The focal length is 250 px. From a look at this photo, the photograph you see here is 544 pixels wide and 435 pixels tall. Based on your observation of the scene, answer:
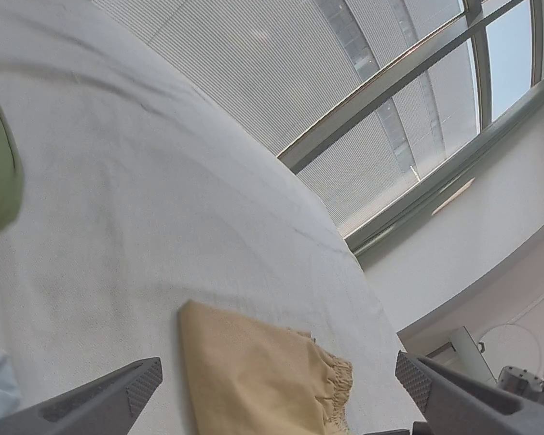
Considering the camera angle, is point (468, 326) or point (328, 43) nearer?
point (328, 43)

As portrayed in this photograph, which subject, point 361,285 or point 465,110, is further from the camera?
point 465,110

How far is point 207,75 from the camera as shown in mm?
1068

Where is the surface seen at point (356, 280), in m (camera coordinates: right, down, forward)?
(0.344, 0.254, 0.968)

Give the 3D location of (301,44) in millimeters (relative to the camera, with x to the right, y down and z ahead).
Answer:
(144, -861, 1103)

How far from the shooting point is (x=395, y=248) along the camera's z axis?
6.503 ft

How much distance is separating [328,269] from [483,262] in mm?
1650

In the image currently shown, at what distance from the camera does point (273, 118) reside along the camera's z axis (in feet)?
4.417

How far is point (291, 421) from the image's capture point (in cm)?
18.5

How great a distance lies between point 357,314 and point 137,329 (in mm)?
641

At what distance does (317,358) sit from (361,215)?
1.953 meters

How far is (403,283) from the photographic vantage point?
1841 millimetres

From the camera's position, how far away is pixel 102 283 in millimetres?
177

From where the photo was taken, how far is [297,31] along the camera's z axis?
104.8 centimetres

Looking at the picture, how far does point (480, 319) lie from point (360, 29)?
2.553 m

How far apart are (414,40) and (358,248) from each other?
1.594 metres

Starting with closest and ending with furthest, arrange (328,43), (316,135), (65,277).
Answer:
(65,277), (328,43), (316,135)

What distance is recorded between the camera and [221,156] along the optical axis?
0.617 metres

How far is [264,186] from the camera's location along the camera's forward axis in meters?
0.750

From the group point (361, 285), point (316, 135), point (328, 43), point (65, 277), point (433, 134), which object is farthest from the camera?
point (433, 134)

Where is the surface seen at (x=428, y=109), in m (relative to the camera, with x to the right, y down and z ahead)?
(1.087, -0.773, 1.504)

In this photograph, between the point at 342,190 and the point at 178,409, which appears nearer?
the point at 178,409

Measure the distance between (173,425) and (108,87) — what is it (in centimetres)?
49.6
